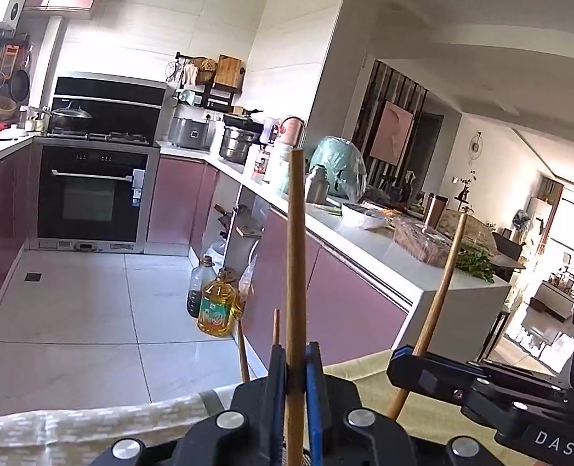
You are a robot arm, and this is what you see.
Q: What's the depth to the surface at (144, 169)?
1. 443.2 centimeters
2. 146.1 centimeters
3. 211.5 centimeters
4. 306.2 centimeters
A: 3
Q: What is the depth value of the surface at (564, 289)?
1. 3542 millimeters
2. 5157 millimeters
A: 1
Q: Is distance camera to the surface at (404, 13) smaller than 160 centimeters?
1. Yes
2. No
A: 2
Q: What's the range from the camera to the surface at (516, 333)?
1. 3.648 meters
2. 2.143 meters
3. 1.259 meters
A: 1
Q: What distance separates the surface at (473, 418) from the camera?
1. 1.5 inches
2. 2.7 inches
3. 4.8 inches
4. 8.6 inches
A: 3
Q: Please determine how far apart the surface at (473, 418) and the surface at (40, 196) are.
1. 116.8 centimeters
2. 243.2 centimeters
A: 2
